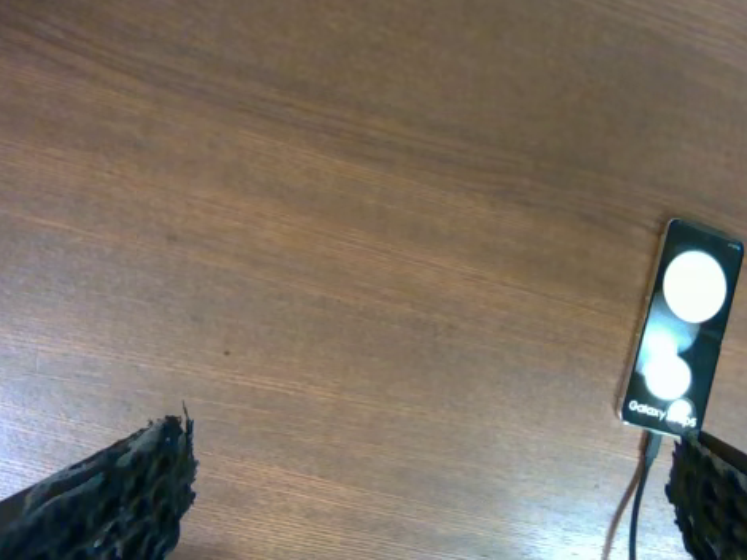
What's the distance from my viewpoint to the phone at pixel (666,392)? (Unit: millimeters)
397 millimeters

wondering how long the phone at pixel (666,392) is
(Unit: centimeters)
16.4 centimeters

